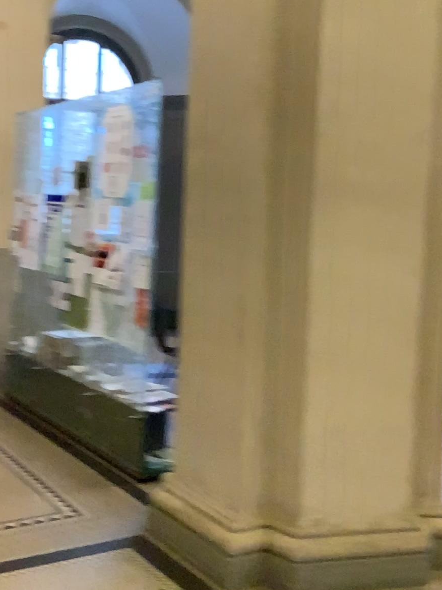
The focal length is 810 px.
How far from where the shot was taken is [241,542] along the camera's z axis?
3.59 metres

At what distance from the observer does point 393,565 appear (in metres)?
3.80

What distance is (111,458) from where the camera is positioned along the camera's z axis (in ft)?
16.2

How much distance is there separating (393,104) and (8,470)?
9.83 feet

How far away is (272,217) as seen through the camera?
3.58m

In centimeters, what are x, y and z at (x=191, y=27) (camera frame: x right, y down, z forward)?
(-13, -123, 367)

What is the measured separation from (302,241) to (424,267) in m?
0.71

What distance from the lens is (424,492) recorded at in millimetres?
4147

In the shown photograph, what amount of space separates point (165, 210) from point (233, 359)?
97cm

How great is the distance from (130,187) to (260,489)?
198 centimetres

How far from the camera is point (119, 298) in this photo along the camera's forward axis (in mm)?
4907

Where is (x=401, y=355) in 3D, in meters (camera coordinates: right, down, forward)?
(0.84, 0.28, 3.90)

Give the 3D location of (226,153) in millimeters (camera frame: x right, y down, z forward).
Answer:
(23, -624, 3562)

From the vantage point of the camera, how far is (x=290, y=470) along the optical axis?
3.65 meters

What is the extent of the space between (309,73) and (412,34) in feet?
1.85

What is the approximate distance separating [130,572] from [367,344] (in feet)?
4.79

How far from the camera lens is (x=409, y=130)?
3.71 meters

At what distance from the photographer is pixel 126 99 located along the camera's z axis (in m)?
4.80
